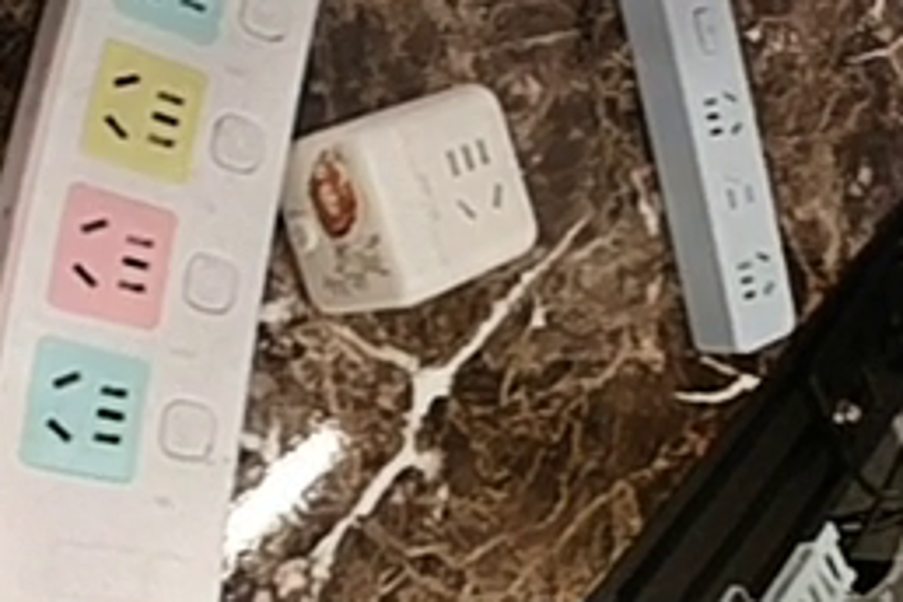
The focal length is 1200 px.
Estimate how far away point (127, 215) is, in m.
0.311
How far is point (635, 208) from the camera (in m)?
0.499
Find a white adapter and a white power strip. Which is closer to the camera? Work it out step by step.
White adapter: at (404, 197), depth ≈ 34.4 cm
White power strip: at (110, 341), depth ≈ 30.5 cm
Comparison: 30.5 < 34.4
Answer: white power strip
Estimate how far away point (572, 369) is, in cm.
46.6
